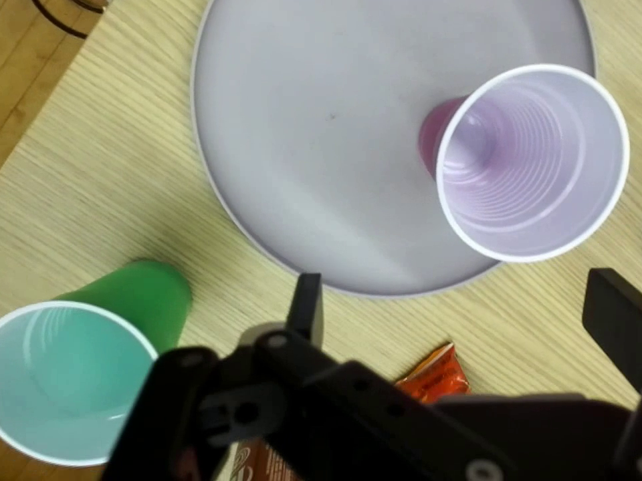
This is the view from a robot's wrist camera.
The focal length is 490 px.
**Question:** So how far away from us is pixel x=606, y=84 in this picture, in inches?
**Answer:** 12.7

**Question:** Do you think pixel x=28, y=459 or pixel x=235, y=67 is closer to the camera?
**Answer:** pixel x=235, y=67

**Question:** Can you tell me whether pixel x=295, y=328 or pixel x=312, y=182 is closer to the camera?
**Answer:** pixel x=295, y=328

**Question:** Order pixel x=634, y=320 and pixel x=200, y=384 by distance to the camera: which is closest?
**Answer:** pixel x=200, y=384

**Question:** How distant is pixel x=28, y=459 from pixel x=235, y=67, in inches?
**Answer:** 52.3

